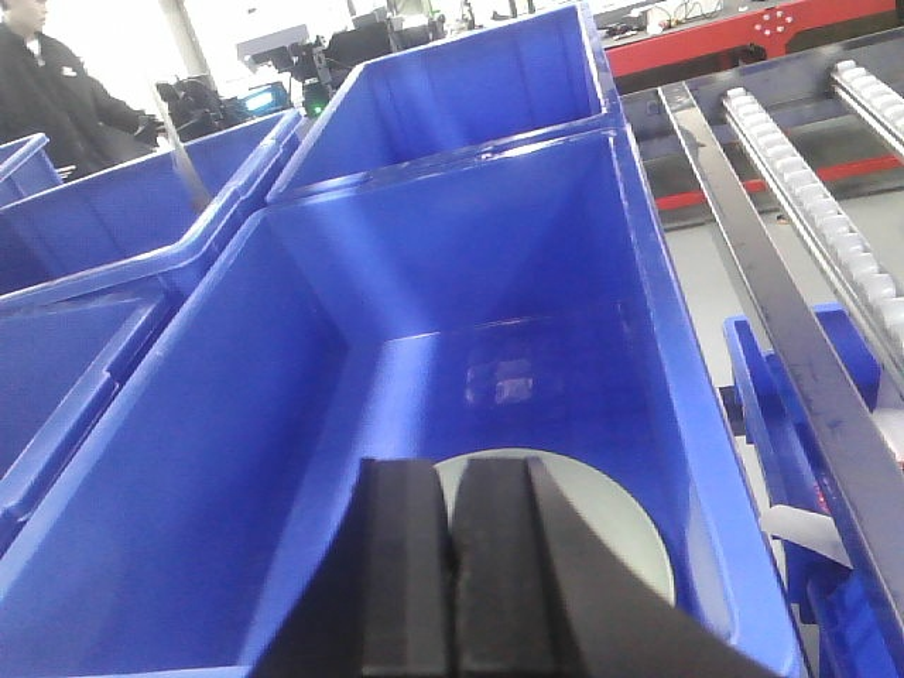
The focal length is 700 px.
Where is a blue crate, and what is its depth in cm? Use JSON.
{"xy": [528, 76], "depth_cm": 101.5}
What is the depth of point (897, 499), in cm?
41.4
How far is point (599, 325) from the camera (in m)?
0.654
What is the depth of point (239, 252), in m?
0.598
